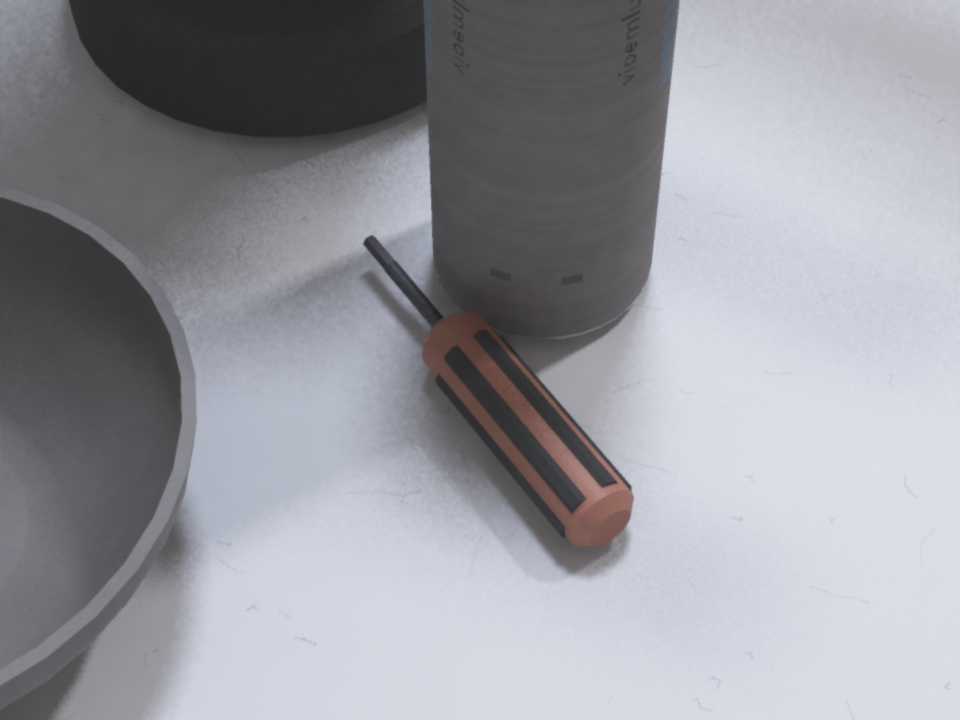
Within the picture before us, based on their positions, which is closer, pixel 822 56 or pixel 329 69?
pixel 329 69

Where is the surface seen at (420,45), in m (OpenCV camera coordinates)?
(-0.015, -0.079, 0.475)

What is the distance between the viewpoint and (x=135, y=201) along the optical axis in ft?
1.56

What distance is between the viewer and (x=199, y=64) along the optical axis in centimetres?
46.7

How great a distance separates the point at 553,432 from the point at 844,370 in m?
0.08

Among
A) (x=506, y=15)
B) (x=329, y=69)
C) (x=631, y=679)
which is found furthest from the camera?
(x=329, y=69)

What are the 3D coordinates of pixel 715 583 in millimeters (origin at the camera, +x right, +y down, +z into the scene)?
(51, 48, 410)

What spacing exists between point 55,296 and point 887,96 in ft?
0.73

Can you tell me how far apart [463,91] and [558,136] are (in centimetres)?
2.2

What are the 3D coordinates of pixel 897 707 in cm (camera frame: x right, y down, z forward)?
(8.6, 7.2, 39.2)

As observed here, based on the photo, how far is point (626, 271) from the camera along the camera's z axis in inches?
17.19

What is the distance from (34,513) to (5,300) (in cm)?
5.1

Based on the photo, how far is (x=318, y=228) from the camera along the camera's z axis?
0.47m

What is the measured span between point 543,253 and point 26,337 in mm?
119

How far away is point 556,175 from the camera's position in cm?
39.9

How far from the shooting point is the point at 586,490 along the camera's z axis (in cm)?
40.3

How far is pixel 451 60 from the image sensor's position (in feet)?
1.27

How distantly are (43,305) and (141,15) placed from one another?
0.08m

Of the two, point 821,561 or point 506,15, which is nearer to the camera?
point 506,15

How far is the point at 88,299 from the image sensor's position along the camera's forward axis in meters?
0.42

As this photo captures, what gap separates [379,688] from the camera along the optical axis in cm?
39.5

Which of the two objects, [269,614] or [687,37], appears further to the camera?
[687,37]

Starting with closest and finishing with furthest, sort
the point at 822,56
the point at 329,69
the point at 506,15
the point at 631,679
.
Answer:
1. the point at 506,15
2. the point at 631,679
3. the point at 329,69
4. the point at 822,56
